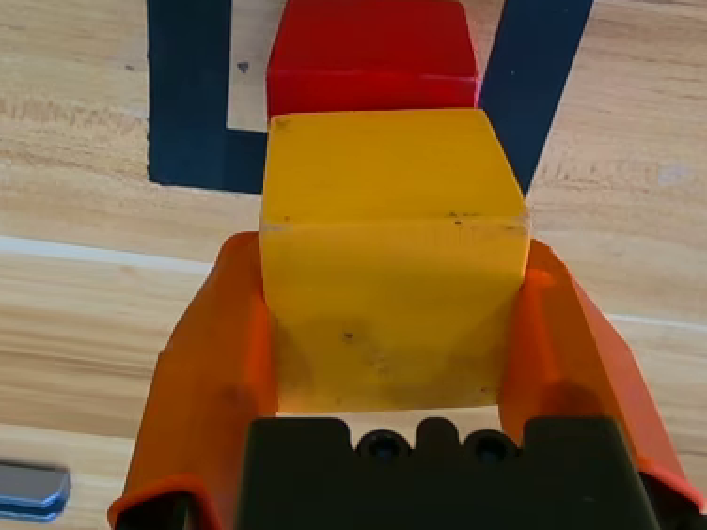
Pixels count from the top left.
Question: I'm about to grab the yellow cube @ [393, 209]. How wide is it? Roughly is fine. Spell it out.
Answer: forty-one millimetres

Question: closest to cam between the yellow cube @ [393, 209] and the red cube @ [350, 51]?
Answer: the yellow cube

